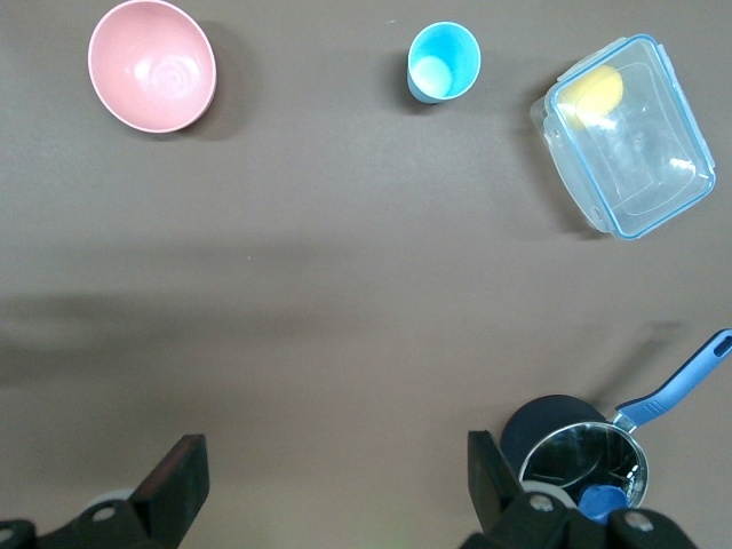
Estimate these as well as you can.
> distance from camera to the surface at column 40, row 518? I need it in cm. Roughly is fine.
63 cm
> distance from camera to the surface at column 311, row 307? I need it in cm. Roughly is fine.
59 cm
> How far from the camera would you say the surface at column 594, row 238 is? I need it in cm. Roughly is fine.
59 cm
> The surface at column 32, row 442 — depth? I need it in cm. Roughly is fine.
61 cm
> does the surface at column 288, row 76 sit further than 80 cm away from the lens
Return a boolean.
false
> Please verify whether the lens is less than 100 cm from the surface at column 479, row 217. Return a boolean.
true
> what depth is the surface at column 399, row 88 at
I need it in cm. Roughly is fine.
54 cm
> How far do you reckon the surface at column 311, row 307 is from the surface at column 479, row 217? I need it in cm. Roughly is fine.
25 cm
